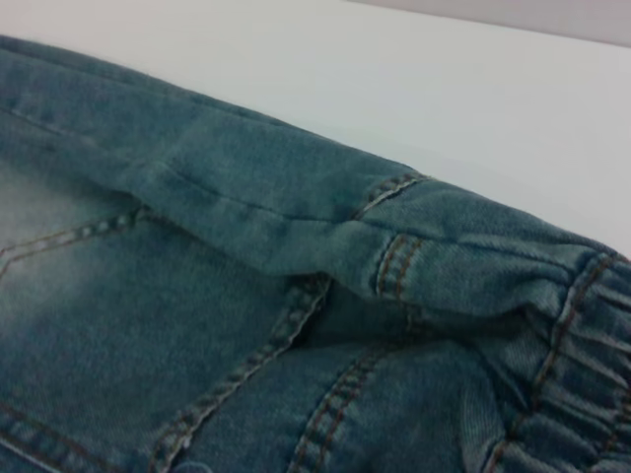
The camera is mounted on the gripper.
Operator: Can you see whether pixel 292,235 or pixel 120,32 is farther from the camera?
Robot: Pixel 120,32 is further.
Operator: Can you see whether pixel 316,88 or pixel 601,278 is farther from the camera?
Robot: Pixel 316,88 is further.
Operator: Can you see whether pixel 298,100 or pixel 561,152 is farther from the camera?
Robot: Pixel 298,100 is further.
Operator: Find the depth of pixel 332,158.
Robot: Estimated at 24.9 cm.
